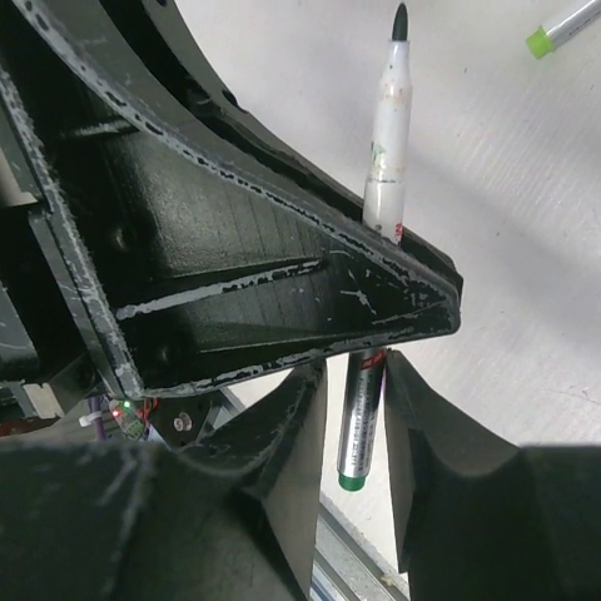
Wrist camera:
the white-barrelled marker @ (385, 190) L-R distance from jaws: right: 0.7cm
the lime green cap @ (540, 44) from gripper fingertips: 15.0cm
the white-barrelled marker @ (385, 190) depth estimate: 11.2cm
